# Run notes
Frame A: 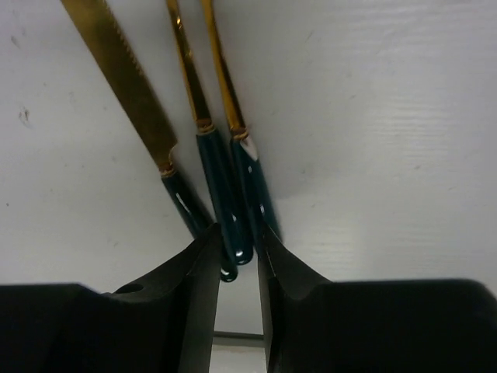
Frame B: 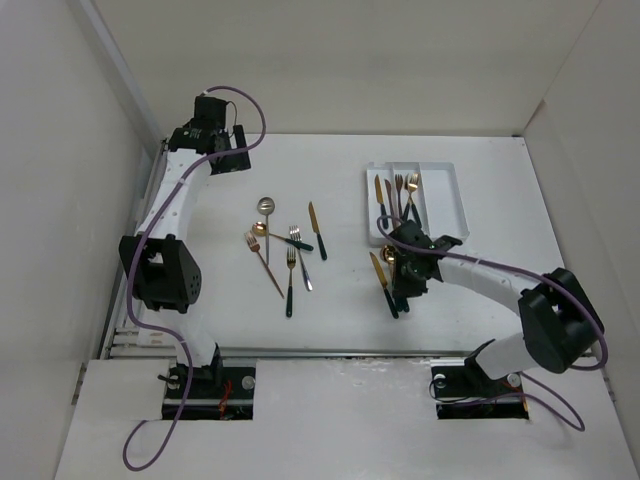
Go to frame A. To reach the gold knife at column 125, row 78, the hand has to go left.
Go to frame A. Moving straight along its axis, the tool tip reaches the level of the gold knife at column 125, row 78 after 1.5 in.
